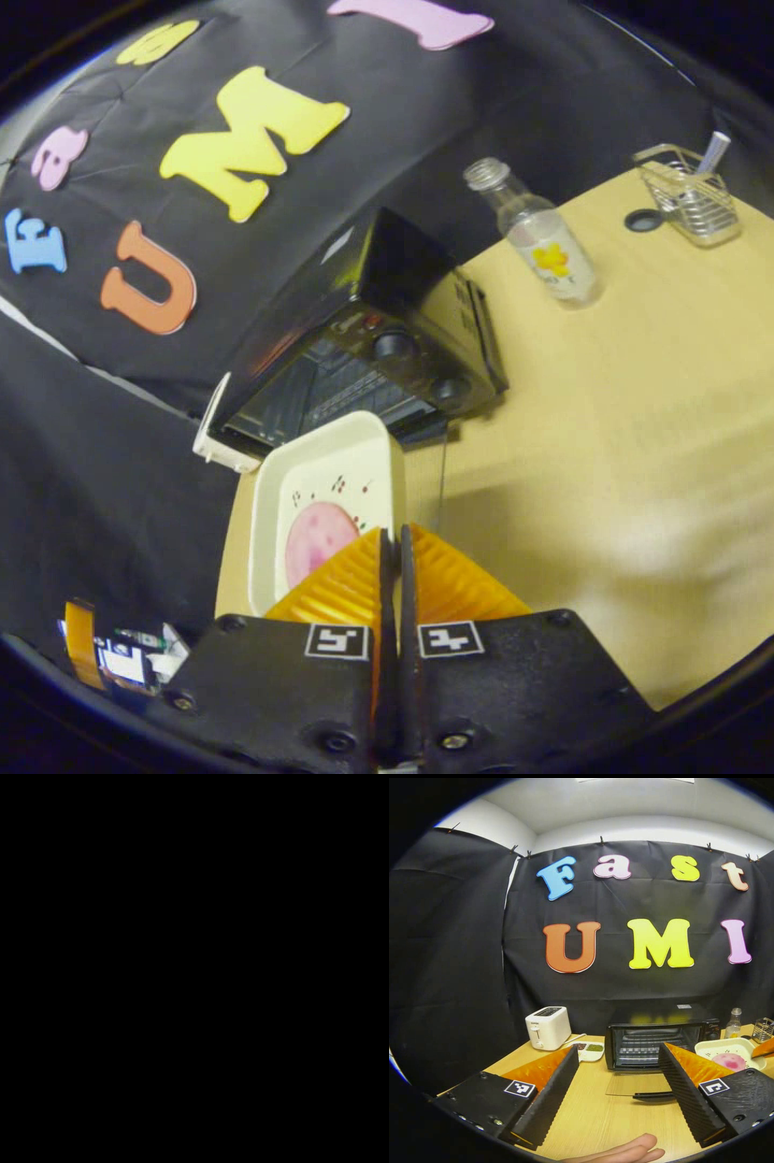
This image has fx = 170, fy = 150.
How far is point (473, 979) from me, looking through this camera (centimeters)? Number only.

72.6

How far is the small dish at (590, 1049) from me, looking through this camera (centimeters)? Number only.

58.6

How far is the white toaster at (547, 1026) from me, looking through this camera (centimeters)? Number only.

59.2

How far is point (753, 939) from me, looking through this camera (centimeters)? Number only.

57.7

How far is the black electric oven at (660, 1028) from me, looking through this camera (centimeters)? Number only.

38.4

